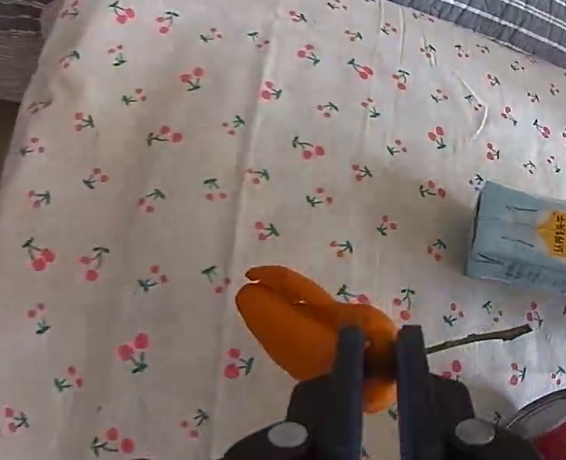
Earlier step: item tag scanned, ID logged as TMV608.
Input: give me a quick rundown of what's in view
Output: A black two-finger gripper is at an orange, lobed object with a thin brown stem, on a pale cloth printed with cherries. A light blue carton with a yellow-orange label sits at the right edge. Part of a round, metallic-rimmed item with some red shows in the bottom right corner.
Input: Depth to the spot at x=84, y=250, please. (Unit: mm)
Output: 212 mm.
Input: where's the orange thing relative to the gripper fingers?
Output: It's at the tips of the gripper's fingers, partly hidden behind them.
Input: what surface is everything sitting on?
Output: a pale cloth with a cherry print
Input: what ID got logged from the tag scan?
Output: TMV608
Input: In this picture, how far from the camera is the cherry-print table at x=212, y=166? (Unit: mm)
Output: 241 mm.
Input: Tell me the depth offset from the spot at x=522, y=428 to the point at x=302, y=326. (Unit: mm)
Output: -81 mm.
